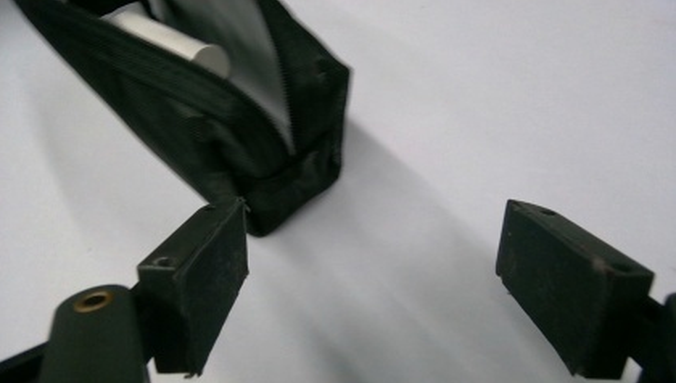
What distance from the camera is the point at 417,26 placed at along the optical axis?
0.232m

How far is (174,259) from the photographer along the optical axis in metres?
0.065

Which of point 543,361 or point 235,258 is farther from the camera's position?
point 543,361

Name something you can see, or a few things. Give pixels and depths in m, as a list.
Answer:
- pouch (222, 119): 0.108 m

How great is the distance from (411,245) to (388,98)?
0.089m

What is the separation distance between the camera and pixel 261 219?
143 mm

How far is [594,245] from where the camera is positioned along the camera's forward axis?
7.2 cm

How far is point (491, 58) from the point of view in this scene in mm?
211

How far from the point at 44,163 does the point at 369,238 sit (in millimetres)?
181

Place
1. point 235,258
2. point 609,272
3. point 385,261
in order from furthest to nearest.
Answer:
point 385,261
point 235,258
point 609,272

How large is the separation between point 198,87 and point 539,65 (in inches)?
7.63

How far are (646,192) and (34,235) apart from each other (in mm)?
284

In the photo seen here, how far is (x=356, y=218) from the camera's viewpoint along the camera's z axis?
15.8 centimetres

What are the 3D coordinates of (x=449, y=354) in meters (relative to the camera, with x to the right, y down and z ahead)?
(0.041, 0.059, 0.126)

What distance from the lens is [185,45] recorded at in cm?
19.4

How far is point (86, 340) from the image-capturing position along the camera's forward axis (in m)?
0.052

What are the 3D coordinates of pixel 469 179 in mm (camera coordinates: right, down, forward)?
(62, -6, 166)

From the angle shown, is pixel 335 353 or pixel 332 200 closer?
pixel 335 353
